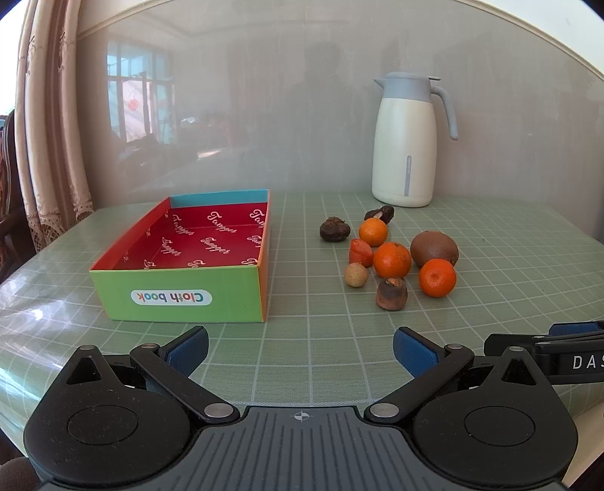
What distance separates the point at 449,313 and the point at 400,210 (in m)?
0.290

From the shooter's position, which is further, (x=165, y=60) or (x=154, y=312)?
(x=165, y=60)

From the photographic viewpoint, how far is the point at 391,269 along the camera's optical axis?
0.272 m

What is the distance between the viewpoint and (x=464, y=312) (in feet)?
0.763

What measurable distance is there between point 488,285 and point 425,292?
9.3 cm

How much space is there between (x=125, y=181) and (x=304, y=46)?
20.67 inches

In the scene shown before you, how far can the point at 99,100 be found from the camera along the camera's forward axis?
0.485m

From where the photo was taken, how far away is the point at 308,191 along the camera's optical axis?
0.606m

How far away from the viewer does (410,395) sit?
6.5cm

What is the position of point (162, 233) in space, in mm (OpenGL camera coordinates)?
(-198, 41, -368)

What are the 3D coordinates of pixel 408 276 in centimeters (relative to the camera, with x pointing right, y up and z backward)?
(11.6, -1.6, -29.1)

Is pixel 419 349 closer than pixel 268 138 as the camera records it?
Yes

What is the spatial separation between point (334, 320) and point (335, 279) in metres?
0.067

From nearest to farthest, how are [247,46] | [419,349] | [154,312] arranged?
[419,349] < [154,312] < [247,46]

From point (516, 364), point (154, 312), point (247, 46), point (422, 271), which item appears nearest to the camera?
point (516, 364)

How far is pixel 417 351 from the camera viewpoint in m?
0.105

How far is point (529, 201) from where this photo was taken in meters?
0.582

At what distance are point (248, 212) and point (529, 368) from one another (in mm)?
392

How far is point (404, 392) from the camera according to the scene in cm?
6.7

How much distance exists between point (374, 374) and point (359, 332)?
0.153ft

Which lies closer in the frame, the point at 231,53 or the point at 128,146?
the point at 231,53

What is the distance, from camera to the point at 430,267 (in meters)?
0.250

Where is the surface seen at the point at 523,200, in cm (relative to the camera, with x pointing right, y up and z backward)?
(60.6, 16.6, -58.3)
